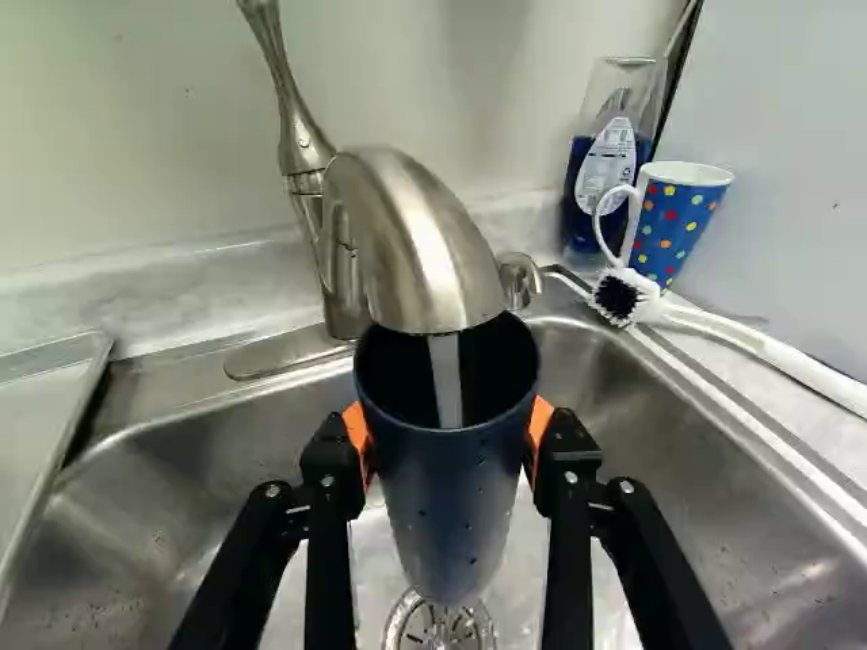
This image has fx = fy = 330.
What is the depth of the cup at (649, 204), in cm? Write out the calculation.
True size ≈ 10.3 cm
Endpoints: (619, 185), (699, 235)
Size in the image = √((699 - 619)² + (235 - 185)²) = 94 px
Depth = focal length × true size / size in the image = 330 × 10.3 / 94 = 36.2 cm
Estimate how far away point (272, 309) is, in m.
0.394
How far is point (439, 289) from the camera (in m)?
0.111
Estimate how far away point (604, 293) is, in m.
0.376
